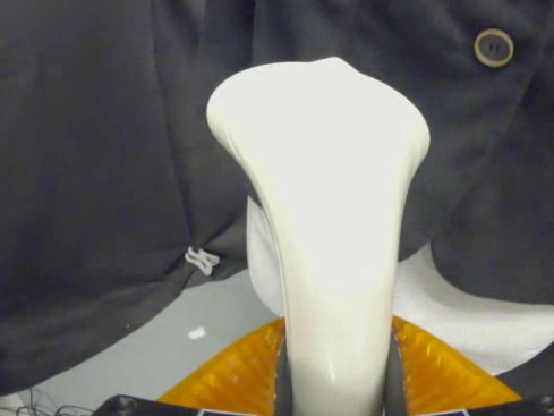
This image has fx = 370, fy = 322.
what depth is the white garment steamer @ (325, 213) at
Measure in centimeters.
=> The depth of the white garment steamer @ (325, 213) is 12.0 cm.
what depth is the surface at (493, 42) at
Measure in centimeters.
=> The depth of the surface at (493, 42) is 13.7 cm.
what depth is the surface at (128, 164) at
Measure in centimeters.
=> The depth of the surface at (128, 164) is 84.9 cm.
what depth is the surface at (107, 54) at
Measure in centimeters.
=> The depth of the surface at (107, 54) is 64.3 cm.
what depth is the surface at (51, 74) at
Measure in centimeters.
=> The depth of the surface at (51, 74) is 57.5 cm.
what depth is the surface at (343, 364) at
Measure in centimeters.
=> The depth of the surface at (343, 364) is 10.2 cm.
